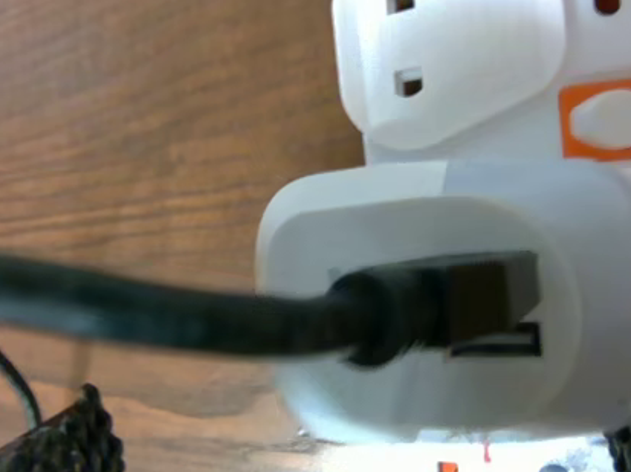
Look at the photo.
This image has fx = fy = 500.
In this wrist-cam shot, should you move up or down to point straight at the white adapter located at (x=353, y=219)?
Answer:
up
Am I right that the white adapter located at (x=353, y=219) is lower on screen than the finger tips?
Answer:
no
